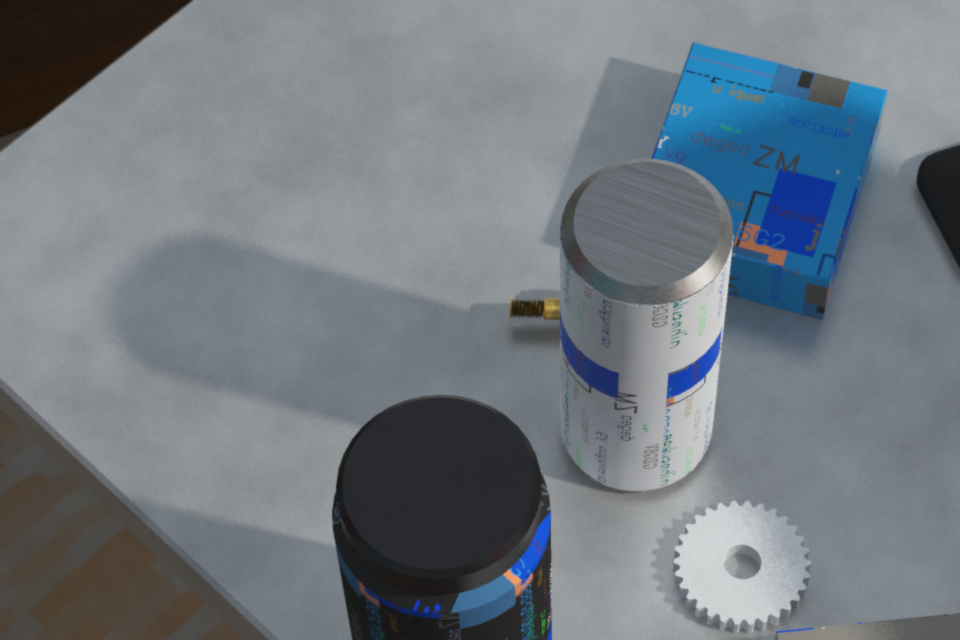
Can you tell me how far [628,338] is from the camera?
2.588ft

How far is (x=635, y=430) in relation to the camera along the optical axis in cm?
84.0

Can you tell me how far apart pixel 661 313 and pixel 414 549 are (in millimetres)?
112

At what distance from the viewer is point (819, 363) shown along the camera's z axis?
90.7cm

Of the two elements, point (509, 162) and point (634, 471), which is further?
point (509, 162)

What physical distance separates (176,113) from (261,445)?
148 mm

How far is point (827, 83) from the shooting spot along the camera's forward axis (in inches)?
36.75

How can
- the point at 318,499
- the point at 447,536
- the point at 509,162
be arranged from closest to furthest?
the point at 447,536 < the point at 318,499 < the point at 509,162

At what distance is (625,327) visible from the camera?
2.571 ft

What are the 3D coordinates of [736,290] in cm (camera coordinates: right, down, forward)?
(9.2, -1.1, 91.7)

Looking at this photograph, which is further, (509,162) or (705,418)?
(509,162)

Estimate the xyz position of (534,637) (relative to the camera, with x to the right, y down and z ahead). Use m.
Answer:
(0.017, 0.098, 0.787)

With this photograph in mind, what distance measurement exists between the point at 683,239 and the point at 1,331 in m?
0.278

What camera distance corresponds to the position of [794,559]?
0.861 m

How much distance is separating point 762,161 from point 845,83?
0.047 meters

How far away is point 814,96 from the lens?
931 mm

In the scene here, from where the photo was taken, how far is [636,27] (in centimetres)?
98.4
